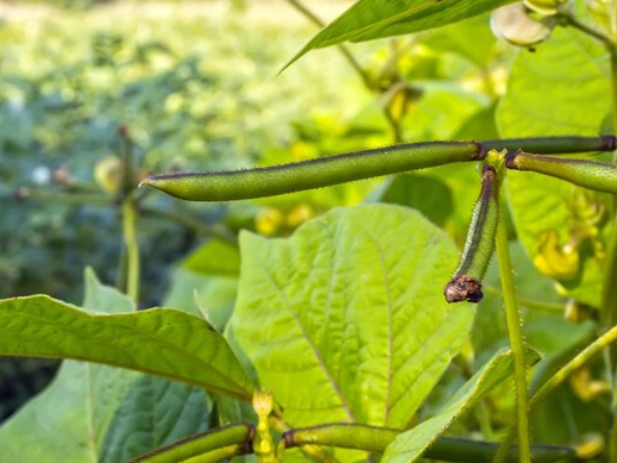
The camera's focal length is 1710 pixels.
Q1. Checking: how far is the plant stem located at (517, 375) from my camera right now?
A1. Depth: 32.4 cm.

Q2. Report the point-to-point distance between the green leaf located at (67, 338) and the plant stem located at (517, 375).
A2. Roughly 9.8 cm in a straight line.

Q3. From the camera, how far is the green leaf located at (67, 338)?
A3. Depth: 36.0 cm.

Q4. Is the hairy bean pod located at (316, 173) in front of the spot at pixel (313, 381), as seen from the camera? True or false?
A4. True.

Q5. Can you tell how far the spot at pixel (536, 82) is from the camera?
A5. Roughly 48.6 cm from the viewpoint.

Q6. What depth would a depth sensor at the camera report for the spot at pixel (333, 287)?
A6. 41.1 cm, roughly.

Q7. Is the spot at pixel (37, 321) out past 70 cm from the camera? True or false?
A7. False.

